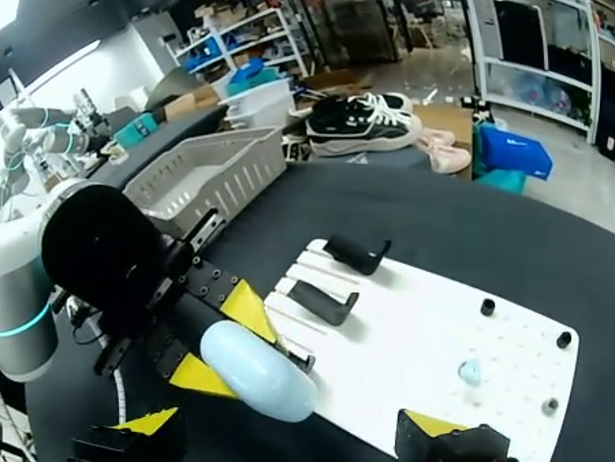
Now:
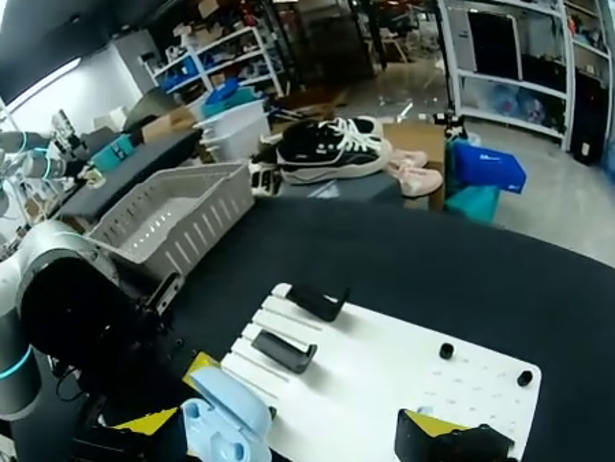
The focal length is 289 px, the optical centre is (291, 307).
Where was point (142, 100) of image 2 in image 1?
[164, 80]
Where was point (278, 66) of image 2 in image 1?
[302, 47]
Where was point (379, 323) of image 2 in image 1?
[419, 278]
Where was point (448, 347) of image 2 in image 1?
[490, 303]
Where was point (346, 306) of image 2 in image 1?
[384, 261]
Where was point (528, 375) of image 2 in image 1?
[567, 336]
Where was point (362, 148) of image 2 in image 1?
[393, 122]
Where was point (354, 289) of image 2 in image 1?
[393, 243]
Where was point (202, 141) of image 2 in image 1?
[227, 118]
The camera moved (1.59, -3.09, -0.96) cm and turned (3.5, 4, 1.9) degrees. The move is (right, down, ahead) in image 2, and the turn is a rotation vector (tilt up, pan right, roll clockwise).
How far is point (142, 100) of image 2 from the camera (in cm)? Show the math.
In image 1: (164, 80)
Lens distortion: too large to triangulate
Estimated depth ≈ 272.5 cm
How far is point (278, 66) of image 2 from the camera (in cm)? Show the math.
In image 1: (302, 47)
Lens distortion: too large to triangulate
Estimated depth ≈ 245.8 cm
